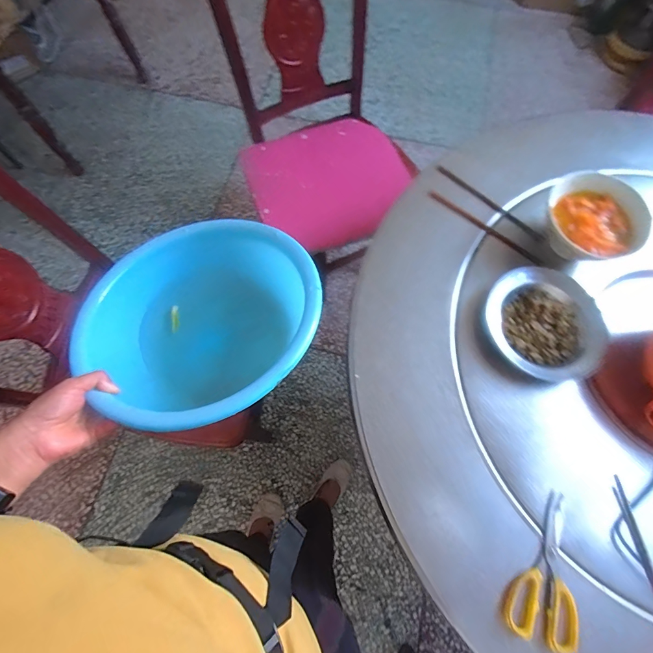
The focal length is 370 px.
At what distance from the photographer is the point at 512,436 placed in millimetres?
561

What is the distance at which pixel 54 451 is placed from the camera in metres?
0.369

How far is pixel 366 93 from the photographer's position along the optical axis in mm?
1674

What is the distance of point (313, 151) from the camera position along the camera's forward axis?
1129 millimetres

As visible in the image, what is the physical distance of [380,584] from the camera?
3.651 ft

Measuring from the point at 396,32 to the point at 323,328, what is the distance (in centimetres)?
156.3

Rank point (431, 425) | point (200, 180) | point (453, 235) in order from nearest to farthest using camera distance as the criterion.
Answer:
point (431, 425), point (453, 235), point (200, 180)

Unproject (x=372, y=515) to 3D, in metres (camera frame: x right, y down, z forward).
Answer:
(0.147, 0.603, 1.177)

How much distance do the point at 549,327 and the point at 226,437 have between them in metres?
0.707

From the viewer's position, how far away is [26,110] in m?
1.432

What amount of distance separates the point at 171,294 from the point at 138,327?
6.5cm

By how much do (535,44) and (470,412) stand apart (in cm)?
215.9

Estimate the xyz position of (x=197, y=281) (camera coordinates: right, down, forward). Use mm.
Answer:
(-192, -67, 554)

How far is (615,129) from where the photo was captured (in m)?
0.761

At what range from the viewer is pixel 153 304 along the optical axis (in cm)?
54.0

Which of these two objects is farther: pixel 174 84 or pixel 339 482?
pixel 174 84

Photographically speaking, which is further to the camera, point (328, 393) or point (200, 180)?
point (200, 180)

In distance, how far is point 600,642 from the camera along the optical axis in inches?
18.97

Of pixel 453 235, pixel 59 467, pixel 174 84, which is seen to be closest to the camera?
pixel 453 235

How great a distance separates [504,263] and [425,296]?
161 millimetres

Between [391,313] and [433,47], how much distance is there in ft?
6.166

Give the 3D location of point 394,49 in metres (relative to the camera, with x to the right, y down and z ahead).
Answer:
(0.329, -1.335, 1.783)

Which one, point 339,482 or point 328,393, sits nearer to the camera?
point 339,482
